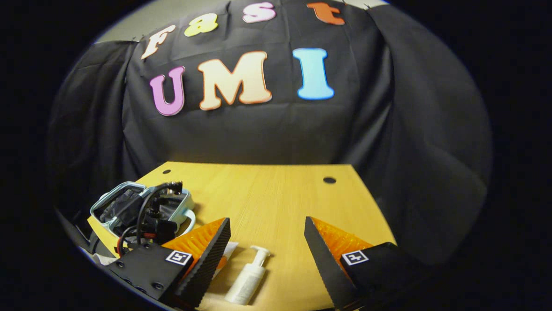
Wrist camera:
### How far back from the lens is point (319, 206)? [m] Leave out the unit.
0.423

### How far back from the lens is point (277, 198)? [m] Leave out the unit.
0.478

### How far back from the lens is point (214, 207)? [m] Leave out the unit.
0.433

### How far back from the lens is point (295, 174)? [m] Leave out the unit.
0.624

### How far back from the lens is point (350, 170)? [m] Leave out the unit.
0.618

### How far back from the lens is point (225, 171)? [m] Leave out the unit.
0.682

